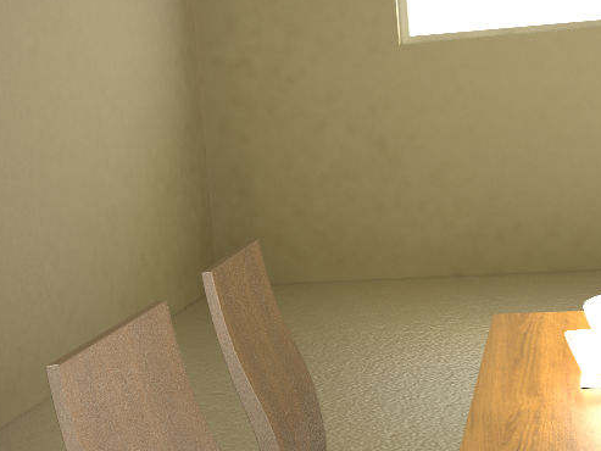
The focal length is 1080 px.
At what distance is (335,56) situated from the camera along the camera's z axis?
23.0 feet

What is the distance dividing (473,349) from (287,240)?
233 cm

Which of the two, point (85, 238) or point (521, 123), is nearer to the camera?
point (85, 238)

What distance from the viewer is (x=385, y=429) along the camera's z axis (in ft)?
13.6

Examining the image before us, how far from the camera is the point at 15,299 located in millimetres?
4757

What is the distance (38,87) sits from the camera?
5024 millimetres

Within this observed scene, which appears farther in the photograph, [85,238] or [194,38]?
[194,38]

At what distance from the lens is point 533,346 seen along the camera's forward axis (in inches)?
80.8

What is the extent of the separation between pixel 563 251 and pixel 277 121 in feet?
6.73

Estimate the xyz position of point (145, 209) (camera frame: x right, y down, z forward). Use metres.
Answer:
(-0.88, -0.10, 6.23)

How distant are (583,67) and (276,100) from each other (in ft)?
6.58

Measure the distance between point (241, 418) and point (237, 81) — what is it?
10.7 feet

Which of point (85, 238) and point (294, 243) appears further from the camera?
point (294, 243)

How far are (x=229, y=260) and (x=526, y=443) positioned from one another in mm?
663

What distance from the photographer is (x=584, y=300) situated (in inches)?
237

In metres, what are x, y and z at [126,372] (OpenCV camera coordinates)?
(-0.23, 0.19, 1.45)

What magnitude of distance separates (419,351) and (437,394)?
0.72 metres

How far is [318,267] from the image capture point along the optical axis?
285 inches

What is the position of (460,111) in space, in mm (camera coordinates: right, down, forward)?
(1028, -733, 6885)

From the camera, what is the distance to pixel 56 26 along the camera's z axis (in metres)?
5.23

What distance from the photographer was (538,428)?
159 centimetres

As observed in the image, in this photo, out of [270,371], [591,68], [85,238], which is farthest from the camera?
[591,68]

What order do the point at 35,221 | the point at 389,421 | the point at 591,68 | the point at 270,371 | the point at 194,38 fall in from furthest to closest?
the point at 194,38, the point at 591,68, the point at 35,221, the point at 389,421, the point at 270,371
